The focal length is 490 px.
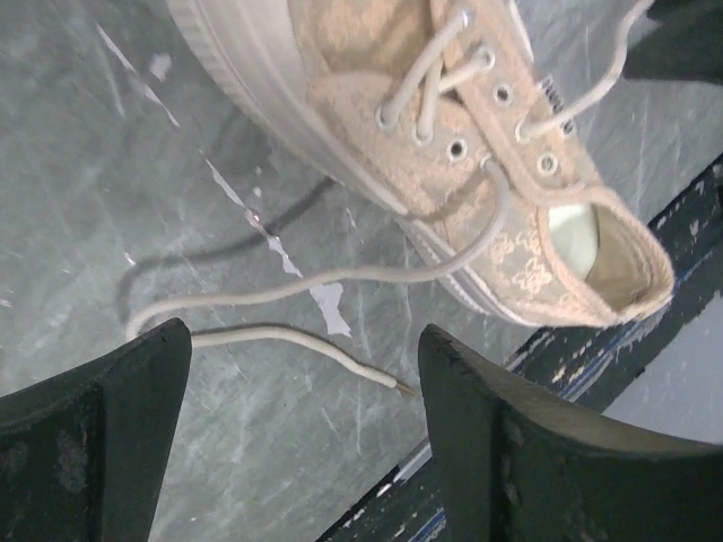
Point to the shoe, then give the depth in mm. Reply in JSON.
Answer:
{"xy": [478, 147], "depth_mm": 184}

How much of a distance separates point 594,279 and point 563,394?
0.152 meters

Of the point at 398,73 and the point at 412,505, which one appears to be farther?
the point at 412,505

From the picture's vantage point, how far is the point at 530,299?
21.4 centimetres

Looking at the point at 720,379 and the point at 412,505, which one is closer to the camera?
the point at 412,505

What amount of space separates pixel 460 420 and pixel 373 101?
4.20 inches

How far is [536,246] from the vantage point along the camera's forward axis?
0.673 feet

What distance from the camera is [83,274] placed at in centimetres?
18.2

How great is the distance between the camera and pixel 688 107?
0.325 metres

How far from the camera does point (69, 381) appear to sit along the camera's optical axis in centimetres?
9.2

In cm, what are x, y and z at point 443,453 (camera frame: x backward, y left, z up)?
(-12.1, -2.0, -4.5)

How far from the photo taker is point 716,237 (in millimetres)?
390

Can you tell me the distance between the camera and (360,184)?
0.178 m

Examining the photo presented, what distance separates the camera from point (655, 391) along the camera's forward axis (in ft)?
1.405

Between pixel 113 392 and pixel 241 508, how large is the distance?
199 mm

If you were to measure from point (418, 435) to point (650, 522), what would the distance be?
0.877 feet

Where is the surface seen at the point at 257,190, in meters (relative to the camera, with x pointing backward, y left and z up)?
(-0.205, 0.045, 0.034)

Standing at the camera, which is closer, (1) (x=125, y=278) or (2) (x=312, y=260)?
(1) (x=125, y=278)
